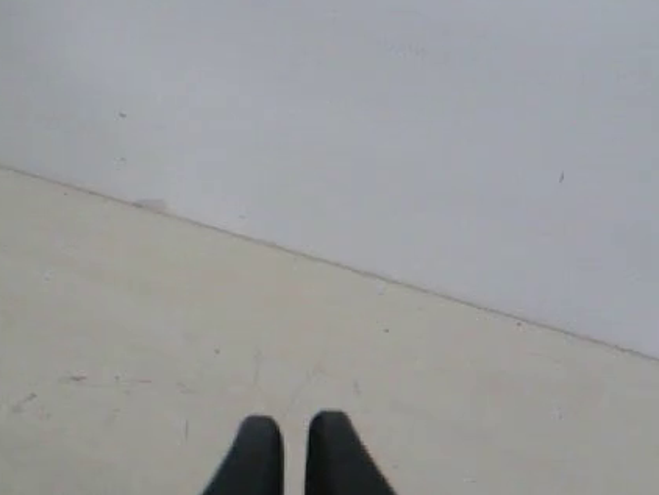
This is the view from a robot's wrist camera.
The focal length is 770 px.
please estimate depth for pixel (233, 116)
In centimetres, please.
Its depth is about 39 centimetres.

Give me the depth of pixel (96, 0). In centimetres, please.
36 centimetres or so.

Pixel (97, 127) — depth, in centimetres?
About 42 centimetres.

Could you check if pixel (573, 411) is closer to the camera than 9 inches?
No.

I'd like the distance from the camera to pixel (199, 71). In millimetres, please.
Roughly 373 millimetres from the viewpoint.

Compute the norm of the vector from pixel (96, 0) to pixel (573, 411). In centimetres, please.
About 31 centimetres.

